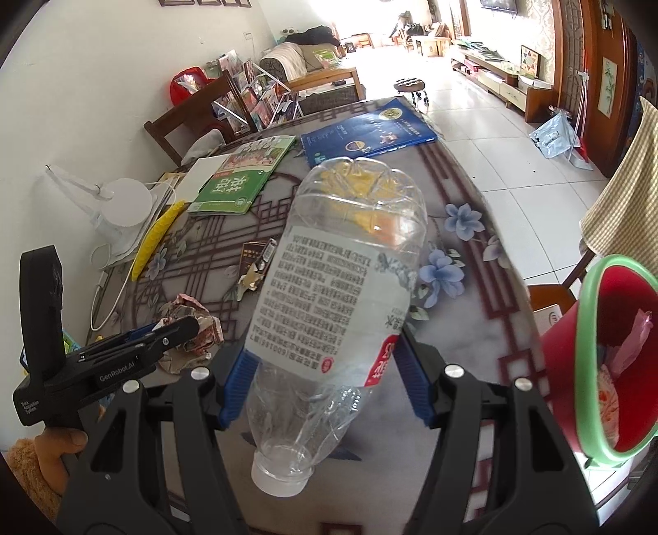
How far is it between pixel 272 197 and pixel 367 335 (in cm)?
39.5

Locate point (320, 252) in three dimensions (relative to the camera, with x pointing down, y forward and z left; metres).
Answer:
(-0.002, 0.094, 0.002)

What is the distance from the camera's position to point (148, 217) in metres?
0.548

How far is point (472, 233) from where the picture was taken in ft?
0.933

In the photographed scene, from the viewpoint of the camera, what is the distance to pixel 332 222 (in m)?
0.098

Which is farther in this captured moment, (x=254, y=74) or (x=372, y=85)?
(x=372, y=85)

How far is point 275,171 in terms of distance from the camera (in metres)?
0.493

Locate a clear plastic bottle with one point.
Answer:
[341, 288]

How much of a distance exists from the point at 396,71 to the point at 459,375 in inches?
154.55

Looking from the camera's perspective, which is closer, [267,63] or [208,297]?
[208,297]

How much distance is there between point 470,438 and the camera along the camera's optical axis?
0.046 meters

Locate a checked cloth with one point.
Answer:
(616, 202)

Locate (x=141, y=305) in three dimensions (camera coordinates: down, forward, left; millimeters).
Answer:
(93, 394, 366)

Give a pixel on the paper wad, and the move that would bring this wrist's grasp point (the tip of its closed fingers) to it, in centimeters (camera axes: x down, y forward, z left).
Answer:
[208, 331], offset (2.5, 6.2, 10.1)

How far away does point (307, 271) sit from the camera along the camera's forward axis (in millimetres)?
94

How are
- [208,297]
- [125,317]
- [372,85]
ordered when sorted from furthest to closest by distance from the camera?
[372,85] > [125,317] > [208,297]

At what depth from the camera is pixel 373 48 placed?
3.827 meters

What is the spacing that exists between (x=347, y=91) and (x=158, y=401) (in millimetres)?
2140

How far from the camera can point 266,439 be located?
4.32 inches

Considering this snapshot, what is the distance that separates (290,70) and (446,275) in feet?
7.085
